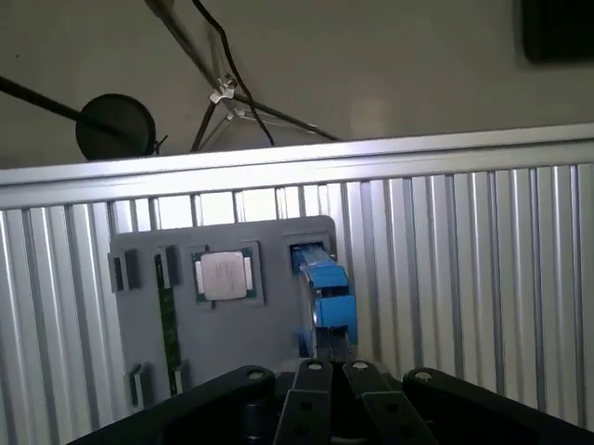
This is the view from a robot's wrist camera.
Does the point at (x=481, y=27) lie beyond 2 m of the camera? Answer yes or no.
no

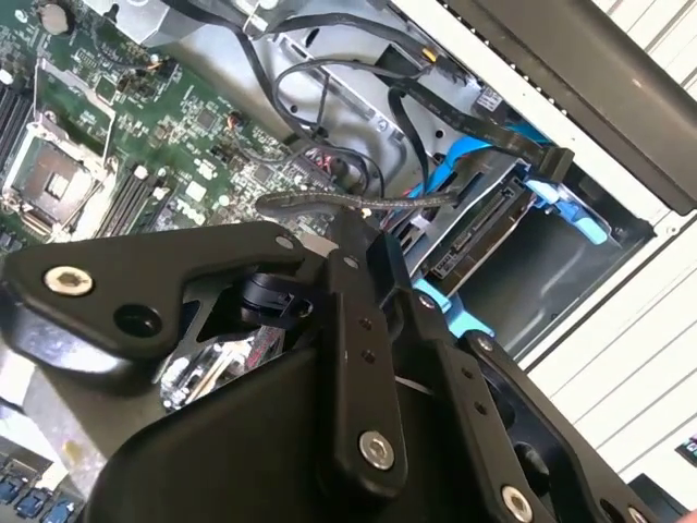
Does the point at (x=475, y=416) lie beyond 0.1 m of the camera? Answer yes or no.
no

